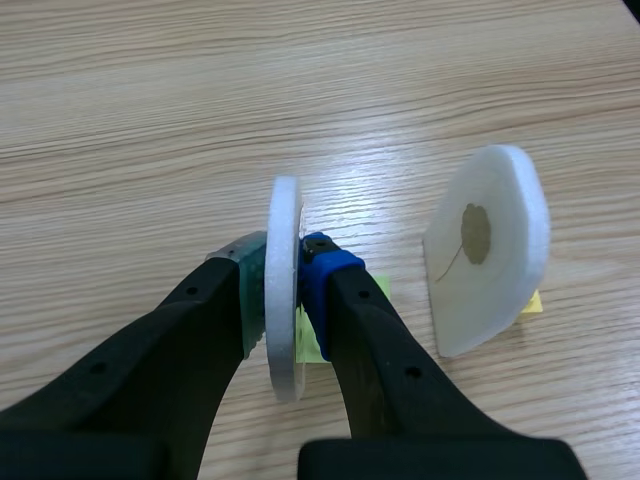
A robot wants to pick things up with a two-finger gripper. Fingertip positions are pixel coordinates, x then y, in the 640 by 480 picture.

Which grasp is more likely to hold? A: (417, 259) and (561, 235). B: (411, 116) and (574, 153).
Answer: A

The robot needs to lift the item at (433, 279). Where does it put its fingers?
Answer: [[460, 151], [515, 363]]

